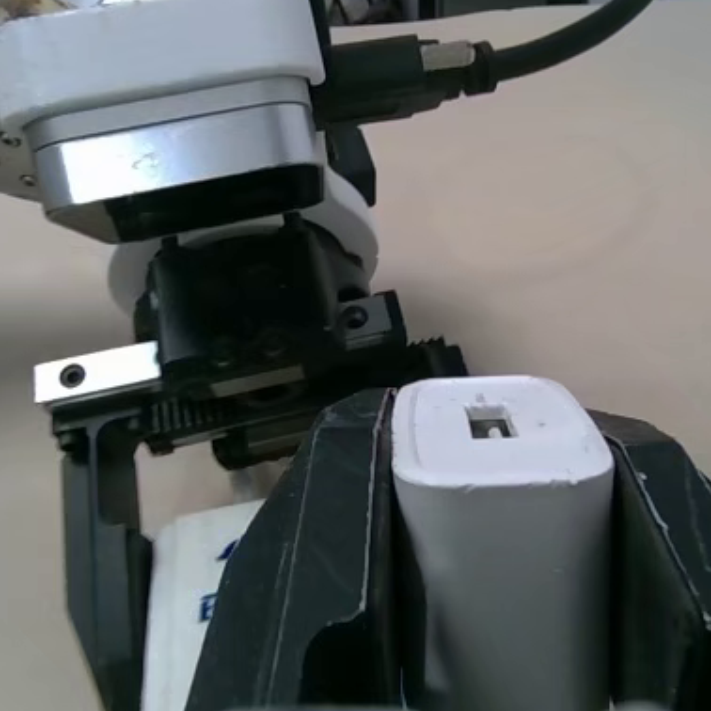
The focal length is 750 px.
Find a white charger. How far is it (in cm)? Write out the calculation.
Pixel: (497, 555)
Edges: (420, 572), (608, 572)
Span in the image = 608 - 420 = 188 px
Real span ~ 1.8 cm
Distance = focal length * real span / span in the image = 750 * 1.8 / 188 = 7.2 cm
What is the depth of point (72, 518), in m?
0.142
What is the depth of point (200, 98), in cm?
10.8
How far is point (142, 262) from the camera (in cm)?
16.7
